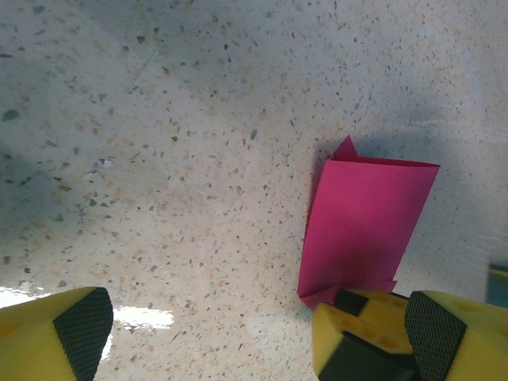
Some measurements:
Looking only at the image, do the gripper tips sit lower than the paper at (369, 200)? Yes.
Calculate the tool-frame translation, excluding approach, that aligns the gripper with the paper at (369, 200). The alignment correction needed for the paper at (369, 200) in the gripper's frame is 7.3 cm to the right and 2.6 cm down.
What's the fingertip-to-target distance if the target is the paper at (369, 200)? The separation between the fingertips and the paper at (369, 200) measures 13.6 cm.
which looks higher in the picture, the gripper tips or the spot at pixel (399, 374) In the picture, the gripper tips appear higher than the spot at pixel (399, 374).
